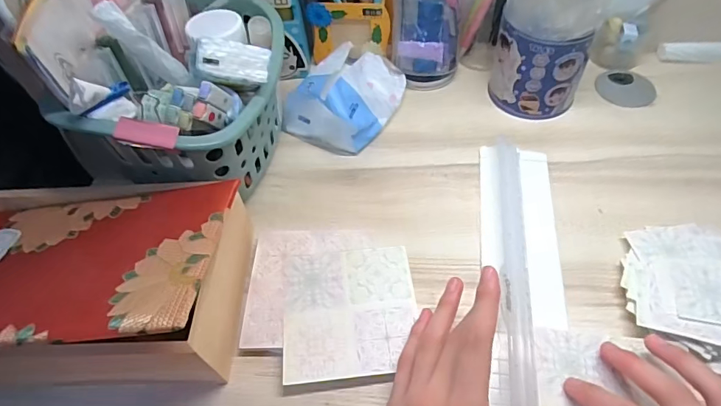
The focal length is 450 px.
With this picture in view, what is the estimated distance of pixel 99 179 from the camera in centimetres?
44.3

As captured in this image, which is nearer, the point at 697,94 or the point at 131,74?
the point at 131,74

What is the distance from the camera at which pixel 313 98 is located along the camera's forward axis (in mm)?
440

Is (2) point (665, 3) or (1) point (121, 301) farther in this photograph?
(2) point (665, 3)

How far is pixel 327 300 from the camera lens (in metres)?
0.346

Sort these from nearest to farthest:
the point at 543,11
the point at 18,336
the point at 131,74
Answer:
1. the point at 18,336
2. the point at 131,74
3. the point at 543,11

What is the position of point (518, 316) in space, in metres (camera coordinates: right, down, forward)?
(0.112, 0.080, 0.322)

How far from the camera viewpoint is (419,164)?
0.438 metres

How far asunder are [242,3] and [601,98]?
372 mm

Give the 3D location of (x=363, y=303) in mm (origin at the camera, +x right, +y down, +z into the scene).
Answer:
(3, 75, 343)

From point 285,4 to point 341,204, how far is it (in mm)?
209

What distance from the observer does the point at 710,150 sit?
426 mm

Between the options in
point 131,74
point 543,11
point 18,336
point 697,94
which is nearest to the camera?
point 18,336

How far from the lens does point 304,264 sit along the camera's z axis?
0.365 m

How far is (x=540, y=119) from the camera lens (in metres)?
0.453

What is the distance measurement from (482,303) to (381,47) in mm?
326

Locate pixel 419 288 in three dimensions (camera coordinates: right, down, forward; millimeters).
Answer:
(47, 67, 356)

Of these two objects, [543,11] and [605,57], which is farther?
[605,57]

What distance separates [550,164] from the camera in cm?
42.2

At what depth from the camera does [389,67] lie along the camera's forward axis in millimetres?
483

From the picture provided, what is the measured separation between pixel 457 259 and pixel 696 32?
391 millimetres

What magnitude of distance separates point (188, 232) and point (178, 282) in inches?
1.74

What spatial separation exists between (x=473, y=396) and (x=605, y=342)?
0.124 metres
